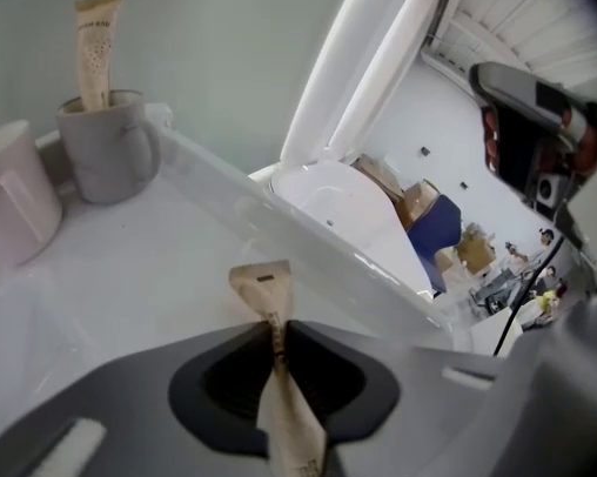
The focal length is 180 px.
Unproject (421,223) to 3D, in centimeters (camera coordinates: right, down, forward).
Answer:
(85.5, -10.0, 112.9)

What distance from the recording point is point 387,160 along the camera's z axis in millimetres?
3227

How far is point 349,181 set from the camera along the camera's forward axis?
1.367 m

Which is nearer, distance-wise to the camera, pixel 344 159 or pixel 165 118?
pixel 165 118

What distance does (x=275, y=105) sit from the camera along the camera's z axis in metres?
0.610

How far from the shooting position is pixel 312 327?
0.094 metres

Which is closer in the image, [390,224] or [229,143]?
[229,143]

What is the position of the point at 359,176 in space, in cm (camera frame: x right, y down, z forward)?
(48.5, -48.4, 134.9)

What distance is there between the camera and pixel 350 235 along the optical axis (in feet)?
4.255

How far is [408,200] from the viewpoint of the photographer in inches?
63.57

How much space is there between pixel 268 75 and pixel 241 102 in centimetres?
14.3

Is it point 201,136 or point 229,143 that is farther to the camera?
point 229,143

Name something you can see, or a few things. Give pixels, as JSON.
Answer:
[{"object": "pale pinkish mug", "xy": [4, 203]}, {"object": "tan kraft-paper toothbrush packet", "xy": [287, 421]}, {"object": "grey handled mug", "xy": [112, 153]}]

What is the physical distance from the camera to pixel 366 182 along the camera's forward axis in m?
1.347

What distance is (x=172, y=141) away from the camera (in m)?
0.177

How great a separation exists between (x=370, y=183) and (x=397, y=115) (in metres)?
2.642

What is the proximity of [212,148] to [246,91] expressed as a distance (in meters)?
0.211

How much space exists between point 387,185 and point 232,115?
4.466 ft
